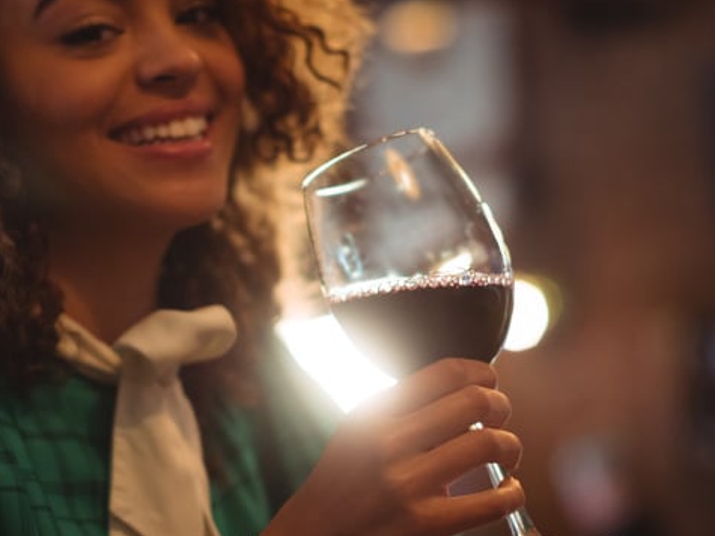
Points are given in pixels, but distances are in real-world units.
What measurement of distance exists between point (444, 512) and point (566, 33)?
8.21 meters

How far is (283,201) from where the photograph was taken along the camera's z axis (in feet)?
5.57

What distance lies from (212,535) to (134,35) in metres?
0.43

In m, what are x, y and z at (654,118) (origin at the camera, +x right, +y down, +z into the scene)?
(1.62, -0.82, 8.89)

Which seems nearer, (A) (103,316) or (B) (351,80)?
(A) (103,316)

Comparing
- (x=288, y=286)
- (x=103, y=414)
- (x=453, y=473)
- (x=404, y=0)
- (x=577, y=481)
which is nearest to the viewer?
(x=453, y=473)

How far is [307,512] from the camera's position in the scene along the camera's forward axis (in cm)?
103

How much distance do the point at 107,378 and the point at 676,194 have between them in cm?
775

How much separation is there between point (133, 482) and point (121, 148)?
0.92 ft

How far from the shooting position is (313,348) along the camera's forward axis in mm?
1717

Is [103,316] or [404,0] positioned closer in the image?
[103,316]

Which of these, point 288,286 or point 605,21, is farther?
point 605,21

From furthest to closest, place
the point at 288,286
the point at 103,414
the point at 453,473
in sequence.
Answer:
the point at 288,286 > the point at 103,414 > the point at 453,473

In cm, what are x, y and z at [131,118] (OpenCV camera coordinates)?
(-19, -13, 133)

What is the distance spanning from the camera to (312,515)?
40.5 inches

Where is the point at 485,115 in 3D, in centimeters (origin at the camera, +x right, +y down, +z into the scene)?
(71, -85, 894)

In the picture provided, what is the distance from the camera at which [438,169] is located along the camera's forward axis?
43.7 inches

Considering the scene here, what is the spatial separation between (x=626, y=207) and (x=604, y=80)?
0.72 m

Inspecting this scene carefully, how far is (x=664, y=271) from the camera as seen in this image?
882 cm

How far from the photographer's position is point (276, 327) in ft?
5.31

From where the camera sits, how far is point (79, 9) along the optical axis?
4.42 ft

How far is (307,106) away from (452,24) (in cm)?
735

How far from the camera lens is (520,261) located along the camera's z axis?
29.3 feet
